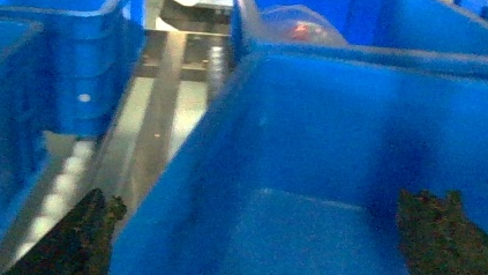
To point my fingers straight at the blue box @ <257, 260>, up or down in my image? Reply in plain English.
In this camera frame, the fingers aim at the blue box @ <257, 260> once they move down.
How far ahead, along the approach direction, is the blue box @ <257, 260> from the gripper fingers? A rough figure will do. Reply in plain English.
The forward distance from the fingertips along the approach axis to the blue box @ <257, 260> is 22cm.
